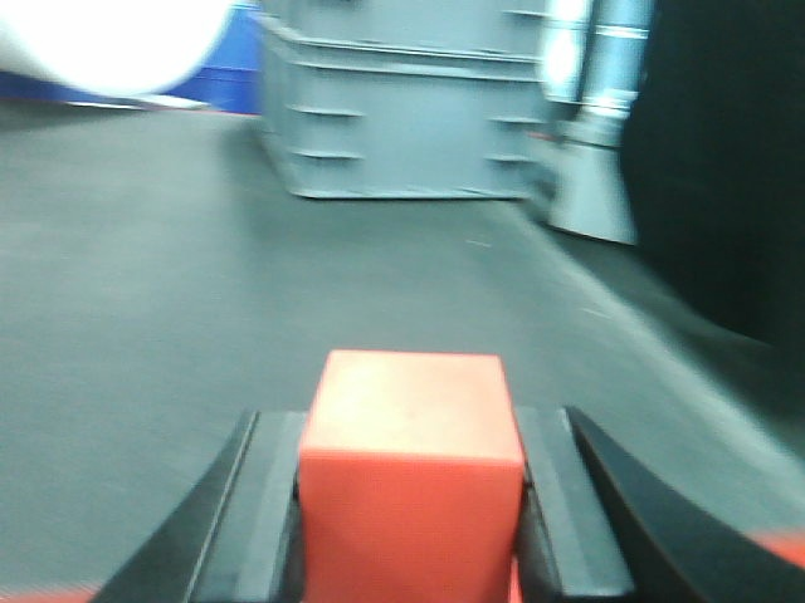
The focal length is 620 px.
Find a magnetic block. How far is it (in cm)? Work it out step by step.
Pixel: (410, 495)
Edge pixels: (298, 476), (525, 476)
Size in the image = 525 - 298 = 227 px
True size ≈ 3.2 cm
Distance from the camera = focal length · true size / size in the image = 620 · 3.2 / 227 = 8.7 cm
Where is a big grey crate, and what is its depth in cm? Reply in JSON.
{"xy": [403, 114], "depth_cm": 93.2}
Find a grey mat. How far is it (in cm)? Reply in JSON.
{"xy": [190, 314], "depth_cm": 61.4}
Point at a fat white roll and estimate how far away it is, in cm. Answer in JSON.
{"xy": [102, 39], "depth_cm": 117.2}
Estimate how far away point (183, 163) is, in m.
1.045
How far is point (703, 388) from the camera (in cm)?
59.1
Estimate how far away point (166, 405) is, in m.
0.484
